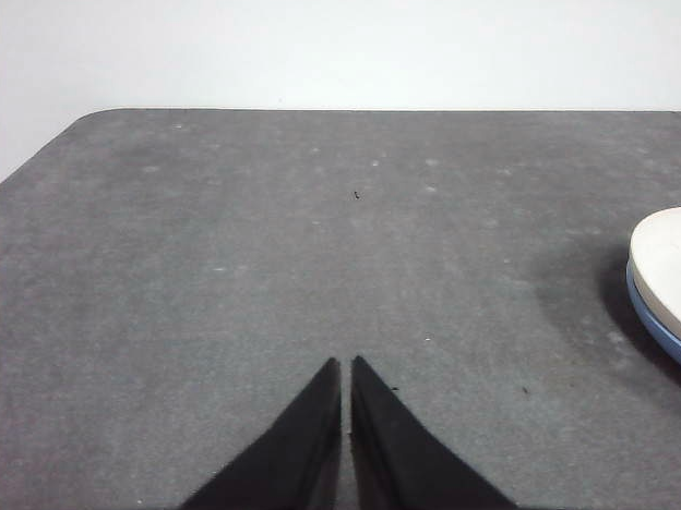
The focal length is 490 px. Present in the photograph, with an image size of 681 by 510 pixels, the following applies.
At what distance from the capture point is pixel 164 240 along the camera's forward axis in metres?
0.401

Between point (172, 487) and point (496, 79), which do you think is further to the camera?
point (496, 79)

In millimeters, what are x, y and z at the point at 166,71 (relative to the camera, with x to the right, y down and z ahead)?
(-231, -245, 664)

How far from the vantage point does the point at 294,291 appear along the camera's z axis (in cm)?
34.7

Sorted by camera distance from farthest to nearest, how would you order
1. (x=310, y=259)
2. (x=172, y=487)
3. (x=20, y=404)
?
1. (x=310, y=259)
2. (x=20, y=404)
3. (x=172, y=487)

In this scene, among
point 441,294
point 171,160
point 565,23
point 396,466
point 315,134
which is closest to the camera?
point 396,466

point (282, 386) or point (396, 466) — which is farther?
point (282, 386)

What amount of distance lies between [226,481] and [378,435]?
26 mm

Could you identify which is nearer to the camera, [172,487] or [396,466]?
[396,466]

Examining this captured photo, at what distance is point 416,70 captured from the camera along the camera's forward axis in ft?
2.255

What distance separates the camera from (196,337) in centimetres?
30.6

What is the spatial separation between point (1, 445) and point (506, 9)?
70.2 cm

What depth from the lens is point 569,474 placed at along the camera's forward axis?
23.3 centimetres

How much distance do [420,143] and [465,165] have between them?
0.253 ft

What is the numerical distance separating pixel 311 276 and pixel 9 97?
1.845 ft

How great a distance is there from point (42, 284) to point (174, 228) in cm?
10.6

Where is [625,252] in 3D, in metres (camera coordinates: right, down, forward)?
(0.233, -0.002, 0.403)

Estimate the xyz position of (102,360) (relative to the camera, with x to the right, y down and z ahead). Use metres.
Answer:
(-0.137, 0.061, 0.289)

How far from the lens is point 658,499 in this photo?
22.3cm

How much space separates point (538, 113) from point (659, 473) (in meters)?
0.591

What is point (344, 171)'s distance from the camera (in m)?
0.527

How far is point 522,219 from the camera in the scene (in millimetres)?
446

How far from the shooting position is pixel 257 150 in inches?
22.42
